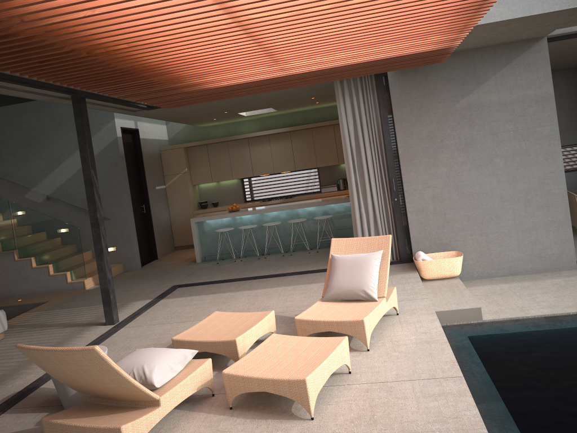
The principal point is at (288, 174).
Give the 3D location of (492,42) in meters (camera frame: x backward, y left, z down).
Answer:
(-6.79, -2.78, -1.80)

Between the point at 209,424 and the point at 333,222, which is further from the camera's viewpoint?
the point at 333,222

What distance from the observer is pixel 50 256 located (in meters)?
9.09

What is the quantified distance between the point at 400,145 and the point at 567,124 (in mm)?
6315

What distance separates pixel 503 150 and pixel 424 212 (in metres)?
1.39

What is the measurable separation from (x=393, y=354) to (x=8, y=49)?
378 cm

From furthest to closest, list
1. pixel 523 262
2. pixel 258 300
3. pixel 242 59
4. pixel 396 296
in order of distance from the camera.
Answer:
pixel 523 262
pixel 258 300
pixel 396 296
pixel 242 59

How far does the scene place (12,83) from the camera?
5.00 meters

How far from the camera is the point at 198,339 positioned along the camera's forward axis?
449 centimetres

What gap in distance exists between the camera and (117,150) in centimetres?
1022

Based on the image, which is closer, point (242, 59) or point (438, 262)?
point (242, 59)

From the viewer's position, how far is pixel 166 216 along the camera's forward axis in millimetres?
12064

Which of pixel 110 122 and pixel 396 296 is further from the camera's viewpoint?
pixel 110 122

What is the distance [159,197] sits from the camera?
11.8m

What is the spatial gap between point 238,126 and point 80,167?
3.89 m

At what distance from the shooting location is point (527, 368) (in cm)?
428

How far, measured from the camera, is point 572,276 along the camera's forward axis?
666cm

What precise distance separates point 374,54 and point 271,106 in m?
5.05

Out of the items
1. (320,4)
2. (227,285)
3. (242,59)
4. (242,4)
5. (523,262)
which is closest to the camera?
(242,4)

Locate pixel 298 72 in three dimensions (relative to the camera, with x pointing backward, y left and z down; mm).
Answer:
(-5937, -124, -1218)

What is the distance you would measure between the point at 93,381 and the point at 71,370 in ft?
0.55

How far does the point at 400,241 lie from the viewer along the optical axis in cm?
750

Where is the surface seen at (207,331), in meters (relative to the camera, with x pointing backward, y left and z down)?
(-4.71, 0.77, 1.48)
